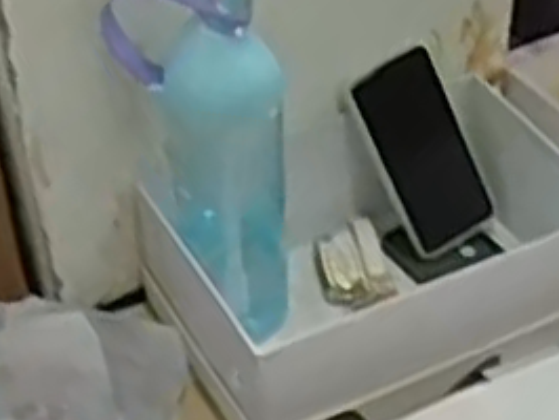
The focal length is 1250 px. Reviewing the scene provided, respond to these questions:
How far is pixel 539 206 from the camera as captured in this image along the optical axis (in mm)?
969

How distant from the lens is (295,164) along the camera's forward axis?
99.3cm

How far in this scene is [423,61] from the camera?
0.95 meters

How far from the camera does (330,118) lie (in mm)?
965

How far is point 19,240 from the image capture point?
898 mm

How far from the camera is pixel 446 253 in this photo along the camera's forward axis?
99.5 centimetres

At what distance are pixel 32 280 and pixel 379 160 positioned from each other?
0.902 feet

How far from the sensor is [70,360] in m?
0.82

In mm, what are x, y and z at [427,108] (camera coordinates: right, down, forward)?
(115, -79, 975)

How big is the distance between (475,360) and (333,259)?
15.4cm

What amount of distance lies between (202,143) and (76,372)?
176mm

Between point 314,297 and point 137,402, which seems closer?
point 137,402

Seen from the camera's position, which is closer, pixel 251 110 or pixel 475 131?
pixel 251 110

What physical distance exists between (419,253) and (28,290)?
0.30 m

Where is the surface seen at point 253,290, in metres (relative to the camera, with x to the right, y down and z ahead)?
(-0.020, 0.060, 0.937)

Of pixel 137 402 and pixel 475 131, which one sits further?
pixel 475 131

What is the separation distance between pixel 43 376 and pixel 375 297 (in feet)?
0.95

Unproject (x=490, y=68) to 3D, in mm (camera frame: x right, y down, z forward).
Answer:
(172, -116, 1018)

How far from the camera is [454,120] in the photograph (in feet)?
3.24

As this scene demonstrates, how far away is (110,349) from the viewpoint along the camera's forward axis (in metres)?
0.85

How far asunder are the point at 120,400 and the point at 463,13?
0.39 metres
